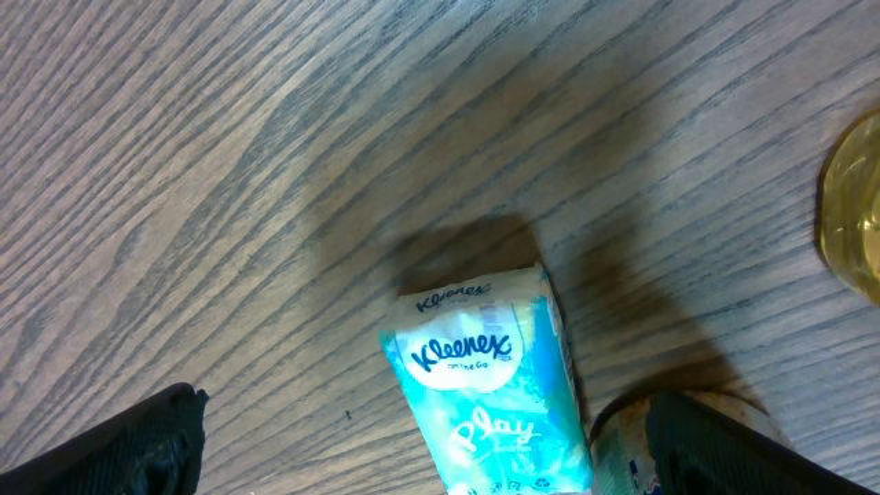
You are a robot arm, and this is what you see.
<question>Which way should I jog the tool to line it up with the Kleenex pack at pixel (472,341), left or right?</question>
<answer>right</answer>
